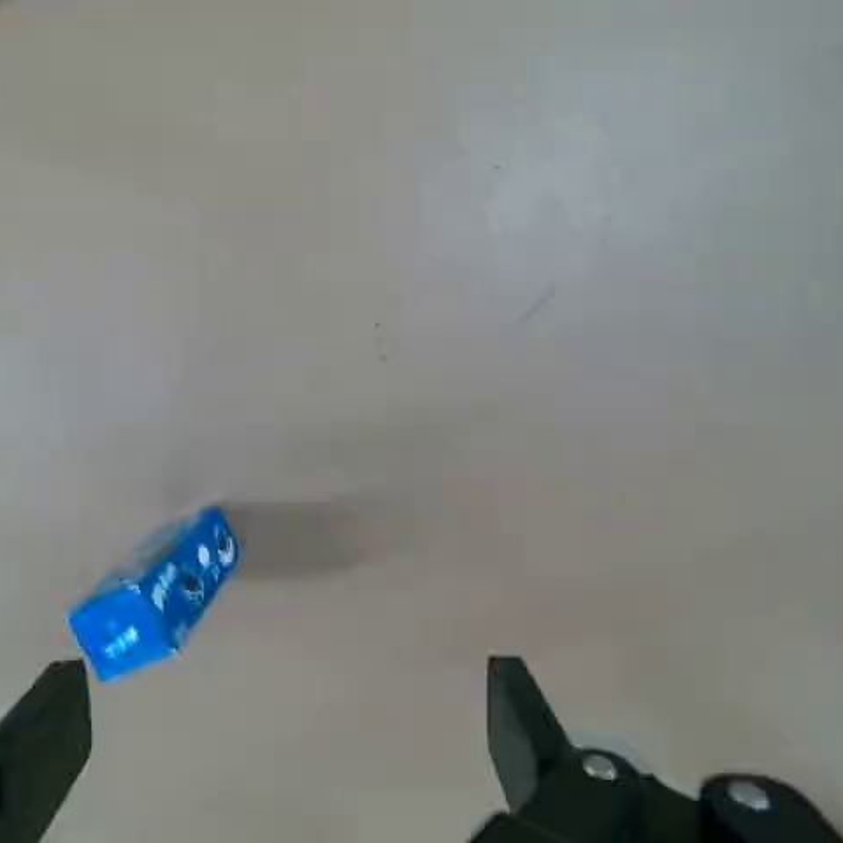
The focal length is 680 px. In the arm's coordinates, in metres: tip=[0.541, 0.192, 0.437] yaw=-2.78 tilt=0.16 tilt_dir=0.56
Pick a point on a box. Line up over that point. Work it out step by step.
Box: at (141, 613)
Where the gripper would land: (404, 415)
Gap right in the picture ≈ -0.155 m
Gap up in the picture ≈ -0.105 m
Picture right, in the arm's axes = (cos(yaw), sin(yaw)) = (cos(-2.78), sin(-2.78)) = (-0.935, -0.354)
Picture up, in the arm's axes = (-sin(yaw), cos(yaw)) = (0.354, -0.935)
Move = gap right × picture right + gap up × picture up = -0.155 × (-0.935, -0.354) + (-0.105) × (0.354, -0.935) = (0.108, 0.153) m
New position = tip + move = (0.541, 0.192) + (0.108, 0.153) = (0.649, 0.345) m
Length of the move = √(0.108² + 0.153²) = 0.187 m
Lined up already (within 0.02 m)? 0.187 ≥ 0.02, so no
